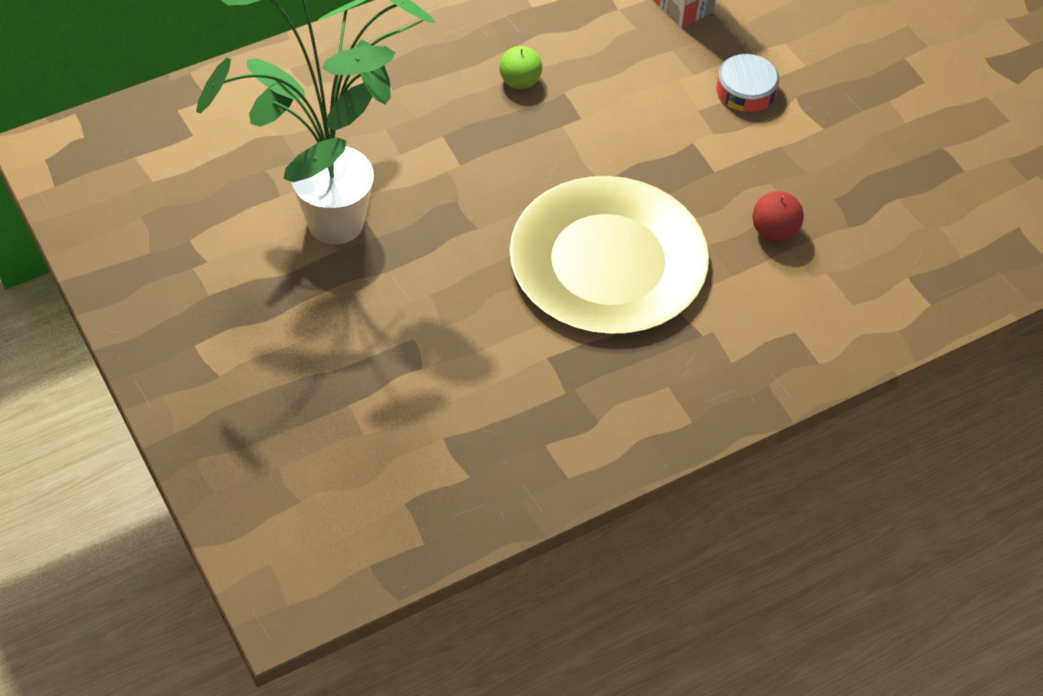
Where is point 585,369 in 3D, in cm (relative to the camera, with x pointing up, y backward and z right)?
(-2.7, -231.3, 8.0)

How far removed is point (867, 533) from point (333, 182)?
1119 millimetres

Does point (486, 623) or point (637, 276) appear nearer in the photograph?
point (637, 276)

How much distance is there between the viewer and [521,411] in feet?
7.462

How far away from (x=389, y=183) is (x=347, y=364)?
29.8 cm

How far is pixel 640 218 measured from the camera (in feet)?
8.033

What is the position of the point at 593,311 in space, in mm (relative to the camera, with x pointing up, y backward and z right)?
(46, -2353, 92)

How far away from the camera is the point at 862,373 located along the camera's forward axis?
2.323 meters

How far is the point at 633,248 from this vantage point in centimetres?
242.1

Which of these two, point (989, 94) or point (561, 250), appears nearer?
point (561, 250)

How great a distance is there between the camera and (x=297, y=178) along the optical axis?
2.223 meters

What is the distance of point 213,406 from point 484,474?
34.5cm

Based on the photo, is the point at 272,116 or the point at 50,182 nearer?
the point at 272,116

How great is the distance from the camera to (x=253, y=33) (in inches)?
118.45

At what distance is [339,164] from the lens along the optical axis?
2370 mm

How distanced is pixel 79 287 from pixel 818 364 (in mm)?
945

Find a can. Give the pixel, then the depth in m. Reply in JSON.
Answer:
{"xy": [747, 82], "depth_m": 2.555}

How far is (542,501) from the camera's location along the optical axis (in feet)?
7.223
